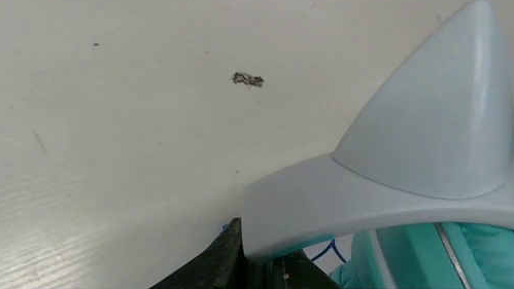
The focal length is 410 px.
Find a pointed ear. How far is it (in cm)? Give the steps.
Location: (432, 136)
Opposite edges: (398, 69), (510, 171)
Size in the image = sqrt((510 - 398)^2 + (171 - 69)^2) = 151 px
True size: about 4.0 cm
Distance from the camera = focal length * true size / size in the image = 410 * 4.0 / 151 = 10.9 cm
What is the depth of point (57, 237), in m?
0.28
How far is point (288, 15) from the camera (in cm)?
39.0
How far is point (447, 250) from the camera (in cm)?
11.6
